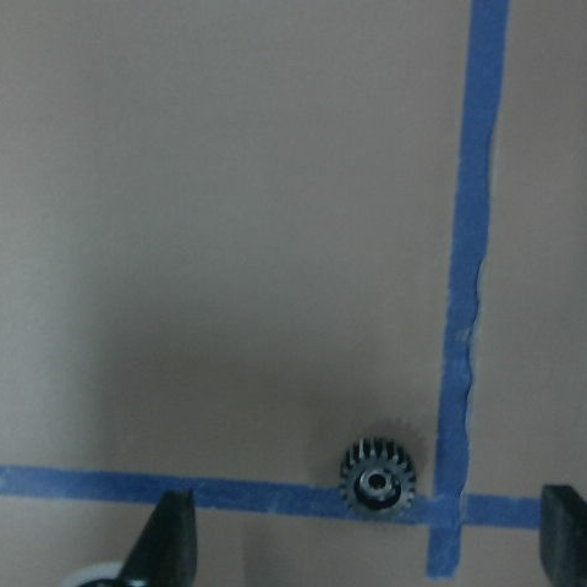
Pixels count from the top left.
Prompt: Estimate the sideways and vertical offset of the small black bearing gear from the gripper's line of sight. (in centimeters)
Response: 0.5 cm right and 0.6 cm up, then it's aligned.

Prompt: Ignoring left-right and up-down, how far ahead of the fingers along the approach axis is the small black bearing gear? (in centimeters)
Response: Approx. 0.6 cm.

